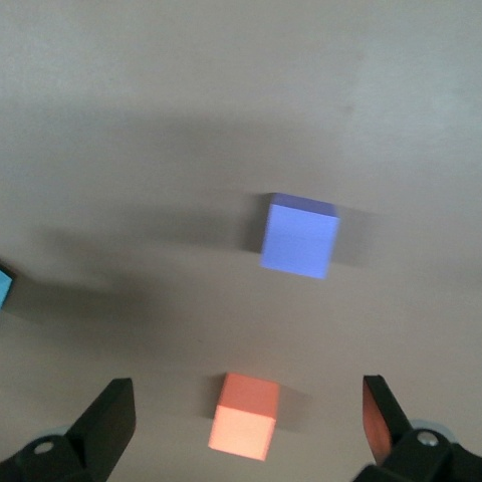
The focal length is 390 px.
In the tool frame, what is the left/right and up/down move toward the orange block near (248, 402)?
Shift 2 cm to the left and 15 cm down.
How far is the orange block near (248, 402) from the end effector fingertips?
I estimate 30 cm.
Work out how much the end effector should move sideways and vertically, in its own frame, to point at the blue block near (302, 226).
The in-plane displacement from the gripper axis to the blue block near (302, 226) amounts to 4 cm to the right and 5 cm up.
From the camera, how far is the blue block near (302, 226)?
The depth is 34 cm.
